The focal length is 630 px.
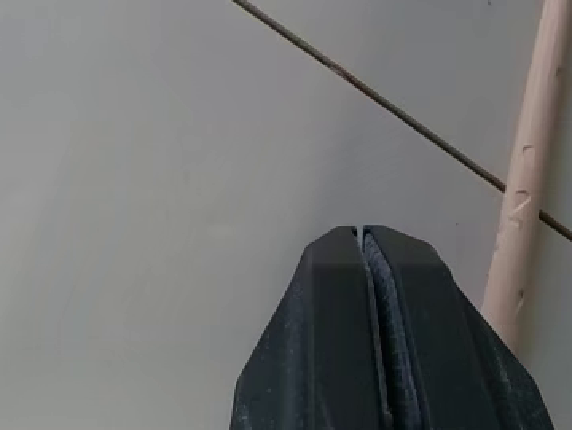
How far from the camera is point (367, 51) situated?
0.109 meters

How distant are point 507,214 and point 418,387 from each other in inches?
2.32

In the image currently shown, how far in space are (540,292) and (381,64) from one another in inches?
1.98

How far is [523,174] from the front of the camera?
114mm

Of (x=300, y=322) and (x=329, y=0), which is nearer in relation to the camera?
(x=300, y=322)

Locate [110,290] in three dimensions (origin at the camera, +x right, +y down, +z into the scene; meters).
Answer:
(-0.026, 0.011, 0.096)

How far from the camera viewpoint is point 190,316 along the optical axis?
0.098 m

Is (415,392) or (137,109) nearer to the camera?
(415,392)

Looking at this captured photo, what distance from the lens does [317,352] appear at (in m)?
0.066

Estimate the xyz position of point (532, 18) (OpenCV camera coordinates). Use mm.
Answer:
(47, -37, 117)

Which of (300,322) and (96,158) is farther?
(96,158)

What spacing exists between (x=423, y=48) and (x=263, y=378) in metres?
0.070

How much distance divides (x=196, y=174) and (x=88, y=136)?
0.057 ft

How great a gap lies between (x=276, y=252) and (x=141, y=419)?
1.27 inches

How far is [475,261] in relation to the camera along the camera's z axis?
0.111m

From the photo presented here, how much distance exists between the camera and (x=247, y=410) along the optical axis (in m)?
0.065

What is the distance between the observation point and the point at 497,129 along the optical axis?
0.114 m

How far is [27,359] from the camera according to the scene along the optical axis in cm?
9.2

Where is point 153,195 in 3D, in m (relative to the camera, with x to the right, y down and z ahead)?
(-0.020, -0.003, 0.098)

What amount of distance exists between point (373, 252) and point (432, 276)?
0.048 ft

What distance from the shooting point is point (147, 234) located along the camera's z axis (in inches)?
3.84
